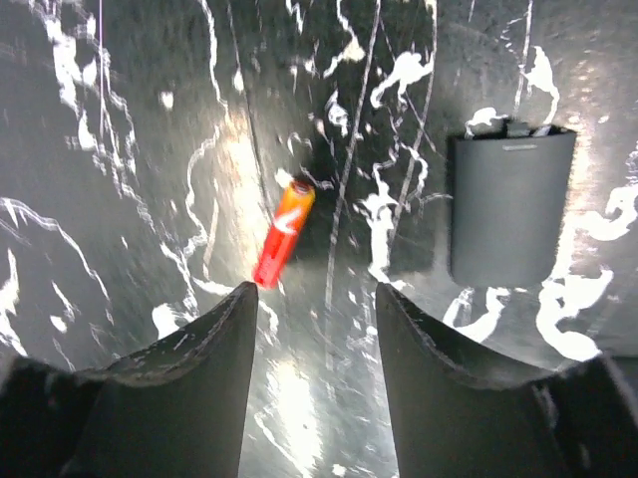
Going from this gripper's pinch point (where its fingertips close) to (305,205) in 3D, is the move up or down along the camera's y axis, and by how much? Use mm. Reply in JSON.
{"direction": "up", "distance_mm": 33}

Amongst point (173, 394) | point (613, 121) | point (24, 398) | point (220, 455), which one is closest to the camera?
point (24, 398)

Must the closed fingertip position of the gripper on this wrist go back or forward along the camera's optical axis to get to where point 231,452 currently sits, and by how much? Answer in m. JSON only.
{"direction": "back", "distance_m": 0.044}

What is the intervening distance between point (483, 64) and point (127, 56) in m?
0.118

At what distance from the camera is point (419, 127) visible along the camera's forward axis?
0.434ft

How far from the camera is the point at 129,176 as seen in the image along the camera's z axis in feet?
0.493

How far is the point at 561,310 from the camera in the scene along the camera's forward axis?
0.157 metres

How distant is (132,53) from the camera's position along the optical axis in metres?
0.131

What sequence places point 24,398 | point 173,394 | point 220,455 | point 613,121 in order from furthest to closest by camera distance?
point 613,121 → point 220,455 → point 173,394 → point 24,398

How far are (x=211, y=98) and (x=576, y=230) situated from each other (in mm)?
140

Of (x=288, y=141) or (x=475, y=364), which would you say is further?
(x=288, y=141)

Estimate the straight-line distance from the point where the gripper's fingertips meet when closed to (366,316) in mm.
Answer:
30

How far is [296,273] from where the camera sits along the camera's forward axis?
16.2cm

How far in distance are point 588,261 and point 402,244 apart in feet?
0.232

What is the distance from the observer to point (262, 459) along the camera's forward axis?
0.217 m

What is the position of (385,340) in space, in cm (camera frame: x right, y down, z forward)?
(2.0, 3.2, 12.8)

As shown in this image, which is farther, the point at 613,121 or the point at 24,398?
the point at 613,121

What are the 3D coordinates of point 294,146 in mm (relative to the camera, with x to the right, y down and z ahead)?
(-10, -34, 139)

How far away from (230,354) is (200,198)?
0.071 meters

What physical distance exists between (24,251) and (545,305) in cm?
22.4

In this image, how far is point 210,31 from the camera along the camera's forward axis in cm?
12.6

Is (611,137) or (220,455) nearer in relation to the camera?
(220,455)

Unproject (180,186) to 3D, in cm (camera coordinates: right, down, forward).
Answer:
(-5.5, -2.2, 15.0)

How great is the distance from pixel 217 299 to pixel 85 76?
3.86 inches

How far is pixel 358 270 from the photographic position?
0.519 ft

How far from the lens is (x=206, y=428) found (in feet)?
0.269

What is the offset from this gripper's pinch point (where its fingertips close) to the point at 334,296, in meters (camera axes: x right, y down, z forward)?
(0.007, 0.003, 0.016)
